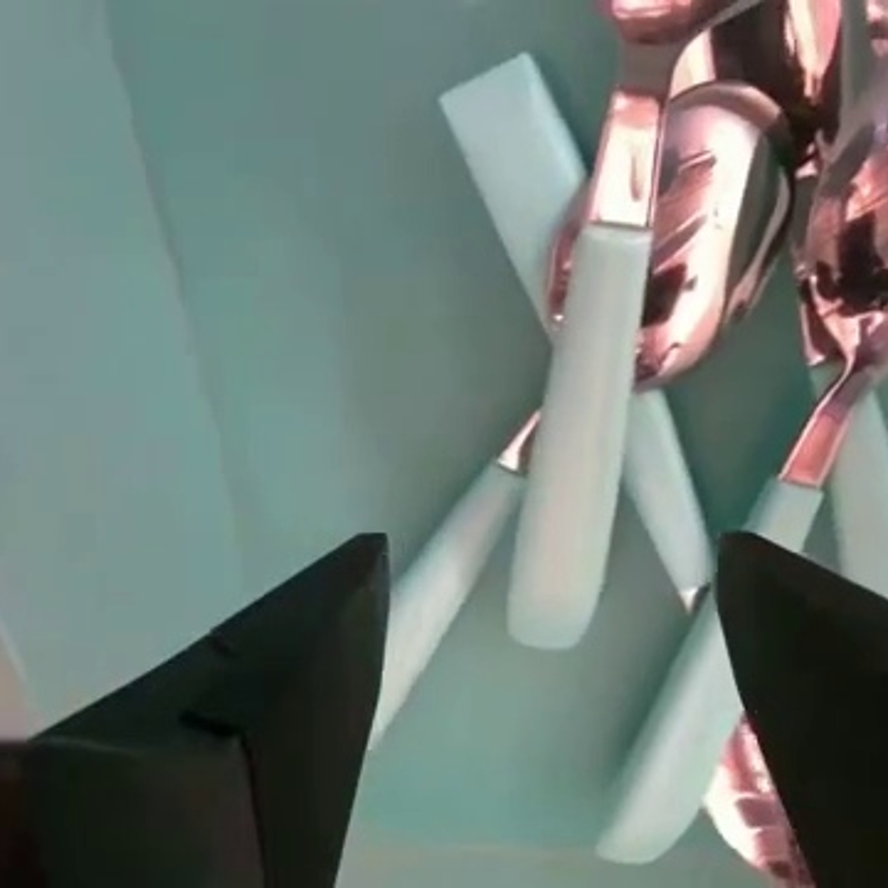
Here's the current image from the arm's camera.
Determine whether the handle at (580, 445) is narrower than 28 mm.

yes

